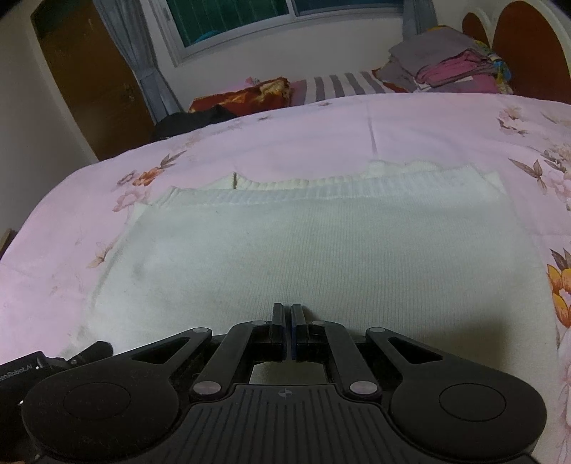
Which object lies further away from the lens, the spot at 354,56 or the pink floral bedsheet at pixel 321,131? the spot at 354,56
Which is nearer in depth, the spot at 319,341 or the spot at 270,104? the spot at 319,341
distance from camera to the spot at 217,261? 21.2 cm
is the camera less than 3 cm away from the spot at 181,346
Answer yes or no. no
